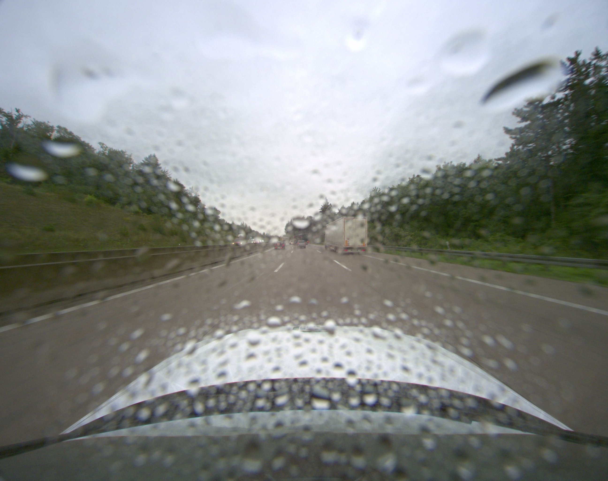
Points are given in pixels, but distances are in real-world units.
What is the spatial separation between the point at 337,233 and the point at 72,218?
41546mm

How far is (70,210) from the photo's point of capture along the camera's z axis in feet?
121

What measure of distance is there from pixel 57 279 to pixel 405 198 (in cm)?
5594

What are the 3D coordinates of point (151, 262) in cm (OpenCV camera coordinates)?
(-680, 99, 989)

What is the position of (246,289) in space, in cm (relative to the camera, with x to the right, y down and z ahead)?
(-197, 160, 729)

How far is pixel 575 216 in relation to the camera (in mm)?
12564

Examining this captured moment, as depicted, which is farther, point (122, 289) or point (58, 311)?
point (122, 289)

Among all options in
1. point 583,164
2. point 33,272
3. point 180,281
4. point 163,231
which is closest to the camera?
point 33,272

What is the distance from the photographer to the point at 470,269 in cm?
1118

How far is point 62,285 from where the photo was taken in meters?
6.26

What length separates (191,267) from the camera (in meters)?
13.0

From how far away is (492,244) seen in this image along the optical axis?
2011 centimetres

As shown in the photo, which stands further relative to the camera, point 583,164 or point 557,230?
point 583,164

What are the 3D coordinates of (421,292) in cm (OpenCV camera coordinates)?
(324, 150, 654)

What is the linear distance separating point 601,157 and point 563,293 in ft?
71.8

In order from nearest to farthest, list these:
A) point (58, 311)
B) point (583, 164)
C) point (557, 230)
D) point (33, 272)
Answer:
point (58, 311) < point (33, 272) < point (557, 230) < point (583, 164)

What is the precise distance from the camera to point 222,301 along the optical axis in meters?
5.89

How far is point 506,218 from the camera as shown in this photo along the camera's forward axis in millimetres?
25914

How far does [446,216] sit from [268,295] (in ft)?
122

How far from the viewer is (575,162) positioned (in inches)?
754

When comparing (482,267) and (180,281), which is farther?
(482,267)

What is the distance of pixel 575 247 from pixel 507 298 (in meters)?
12.6

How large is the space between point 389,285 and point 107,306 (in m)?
7.95
